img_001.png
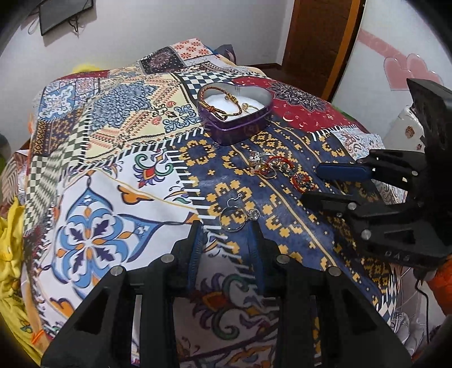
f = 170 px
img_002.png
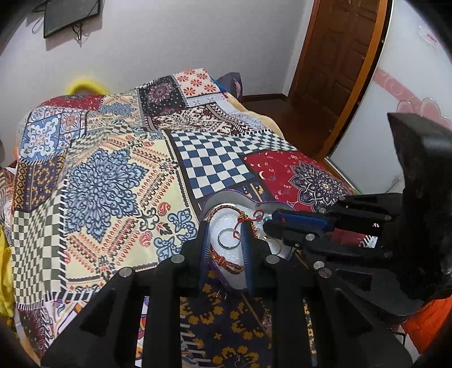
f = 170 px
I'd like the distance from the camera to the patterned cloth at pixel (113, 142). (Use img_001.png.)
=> I'd say 184 mm.
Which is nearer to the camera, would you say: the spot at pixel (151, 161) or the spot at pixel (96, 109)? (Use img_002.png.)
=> The spot at pixel (151, 161) is nearer the lens.
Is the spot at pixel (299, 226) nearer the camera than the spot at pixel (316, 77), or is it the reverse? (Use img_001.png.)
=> The spot at pixel (299, 226) is in front.
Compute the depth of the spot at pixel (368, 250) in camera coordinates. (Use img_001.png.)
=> Approximately 70 mm.
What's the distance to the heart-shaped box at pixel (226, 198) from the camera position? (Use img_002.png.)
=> Estimated at 174 mm.
